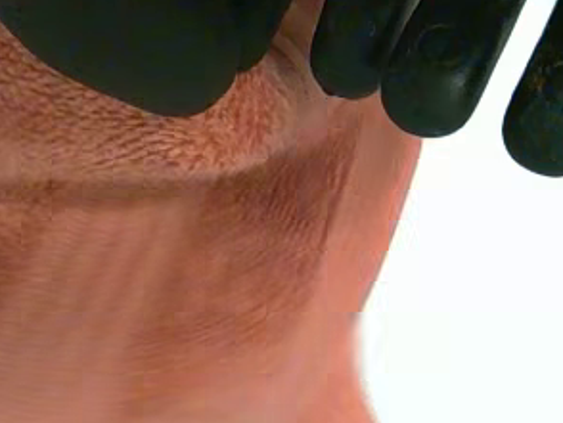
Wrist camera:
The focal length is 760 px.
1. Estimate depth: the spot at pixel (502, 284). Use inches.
Roughly 19.9 in
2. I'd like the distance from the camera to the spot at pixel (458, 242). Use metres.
Roughly 0.476 m
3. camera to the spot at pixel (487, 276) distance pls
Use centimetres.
Roughly 49.5 cm
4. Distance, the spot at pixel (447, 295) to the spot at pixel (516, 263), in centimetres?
Roughly 7.1 cm
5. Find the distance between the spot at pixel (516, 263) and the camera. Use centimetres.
Roughly 51.3 cm
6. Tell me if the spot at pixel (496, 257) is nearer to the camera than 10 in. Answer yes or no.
No
